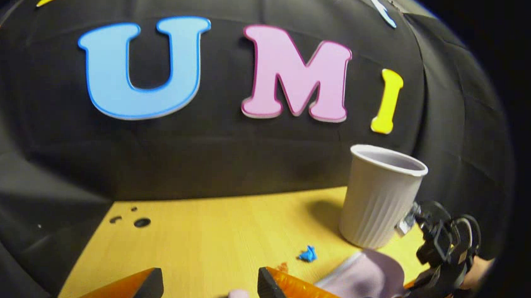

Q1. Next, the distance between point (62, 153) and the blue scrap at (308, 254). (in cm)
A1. 67.6

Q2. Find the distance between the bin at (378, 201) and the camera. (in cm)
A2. 39.2

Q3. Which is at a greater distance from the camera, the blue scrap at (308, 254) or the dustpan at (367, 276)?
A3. blue scrap

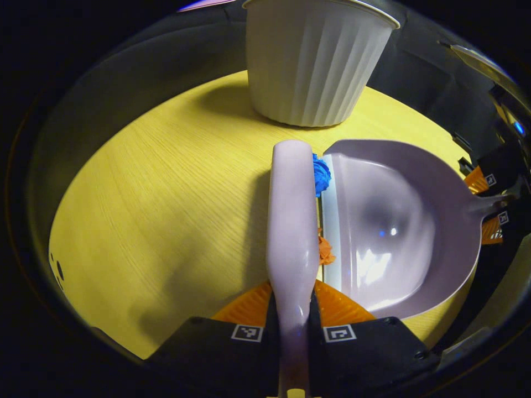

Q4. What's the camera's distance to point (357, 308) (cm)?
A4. 7.9

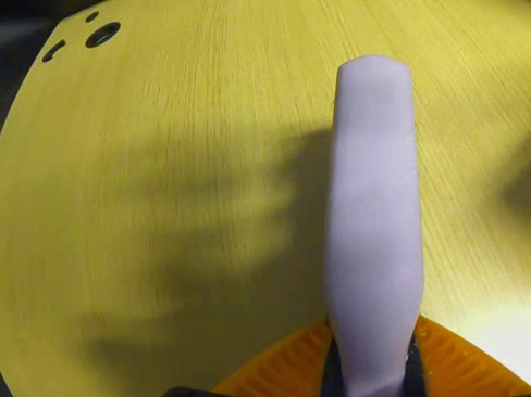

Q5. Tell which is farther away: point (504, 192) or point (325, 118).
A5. point (325, 118)

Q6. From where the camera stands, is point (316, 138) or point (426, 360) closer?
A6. point (426, 360)

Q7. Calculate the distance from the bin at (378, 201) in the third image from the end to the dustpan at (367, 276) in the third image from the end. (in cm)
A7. 18.7

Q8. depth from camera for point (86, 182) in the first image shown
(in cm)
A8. 37.0

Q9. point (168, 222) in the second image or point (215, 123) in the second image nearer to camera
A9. point (168, 222) in the second image

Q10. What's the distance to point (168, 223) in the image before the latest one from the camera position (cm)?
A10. 16.8

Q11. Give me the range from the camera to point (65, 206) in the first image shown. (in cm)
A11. 34.4

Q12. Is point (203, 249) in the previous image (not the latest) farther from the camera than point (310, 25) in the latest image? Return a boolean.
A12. false

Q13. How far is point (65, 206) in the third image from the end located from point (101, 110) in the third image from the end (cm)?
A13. 36.6

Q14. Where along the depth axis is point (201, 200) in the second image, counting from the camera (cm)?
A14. 17.9

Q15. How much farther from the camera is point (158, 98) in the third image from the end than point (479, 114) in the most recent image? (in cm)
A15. 20.2

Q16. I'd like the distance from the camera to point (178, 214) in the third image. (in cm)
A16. 20.8

